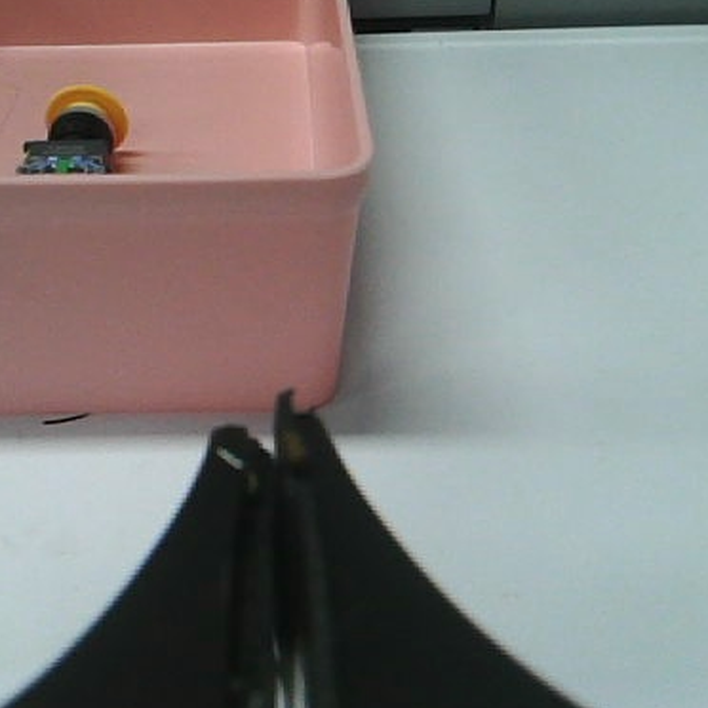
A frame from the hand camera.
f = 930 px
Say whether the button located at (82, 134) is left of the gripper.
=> Yep
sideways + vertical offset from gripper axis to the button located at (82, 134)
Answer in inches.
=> It's 3.2 in left and 1.3 in down.
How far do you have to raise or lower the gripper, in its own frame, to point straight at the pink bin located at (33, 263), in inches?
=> Shift 1.3 in down.
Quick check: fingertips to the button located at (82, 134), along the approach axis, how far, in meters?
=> 0.312 m in the pointing direction.
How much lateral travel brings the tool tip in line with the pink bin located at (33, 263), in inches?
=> Should be 2.7 in left.
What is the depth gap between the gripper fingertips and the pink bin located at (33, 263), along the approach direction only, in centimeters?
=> Estimated 15.8 cm.
